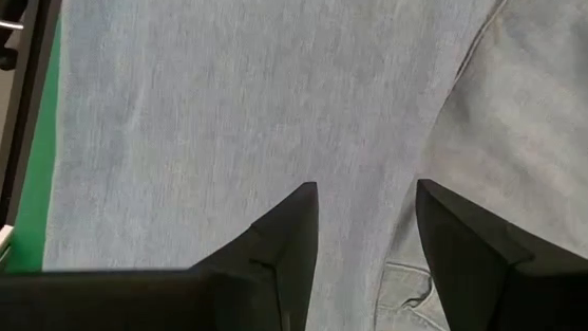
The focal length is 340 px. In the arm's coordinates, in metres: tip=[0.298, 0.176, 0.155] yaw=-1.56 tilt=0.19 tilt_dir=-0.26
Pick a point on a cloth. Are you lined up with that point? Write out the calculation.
Cloth: at (260, 66)
Spot straight below the gripper: (341, 141)
Offset right in the picture ≈ -0.052 m
Offset up in the picture ≈ 0.050 m
Picture right, in the arm's axes = (cos(yaw), sin(yaw)) = (cos(-1.56), sin(-1.56)) = (0.011, -1.000)
Picture up, in the arm's axes = (-sin(yaw), cos(yaw)) = (1.000, 0.011)
Move = offset right × picture right + offset up × picture up = -0.052 × (0.011, -1.000) + 0.050 × (1.000, 0.011) = (0.049, 0.053) m
Target = tip + move = (0.298, 0.176) + (0.049, 0.053) = (0.347, 0.229) m
Distance to move = √(0.049² + 0.053²) = 0.072 m
Lined up (within 0.02 m)? 0.072 ≥ 0.02, so no
